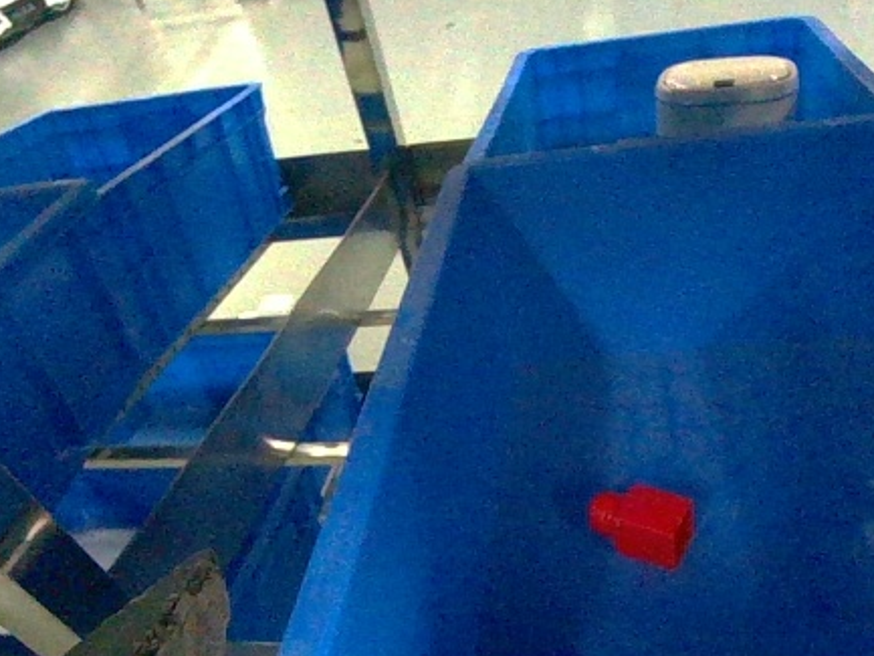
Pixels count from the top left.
- The small red plastic block less wide than 8.4 cm? Answer yes or no.
= Yes
- I need the length of the small red plastic block. Measure in centimeters. Just the number.
= 6.1
- How far away does the small red plastic block sit from the point where this was shot in centimeters? Just the number.
= 46.2
